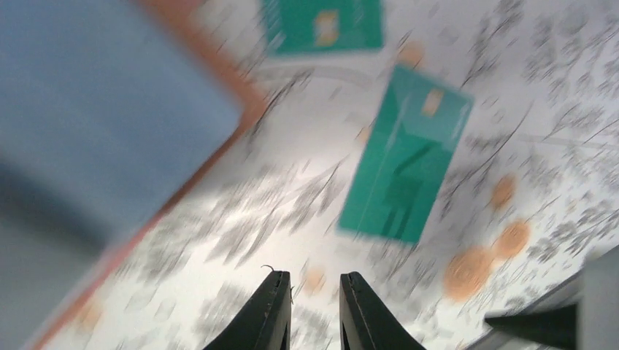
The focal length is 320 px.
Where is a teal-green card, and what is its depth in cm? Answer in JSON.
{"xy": [422, 118], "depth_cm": 15.7}
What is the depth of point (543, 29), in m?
0.171
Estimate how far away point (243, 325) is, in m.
0.062
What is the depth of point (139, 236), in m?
0.124
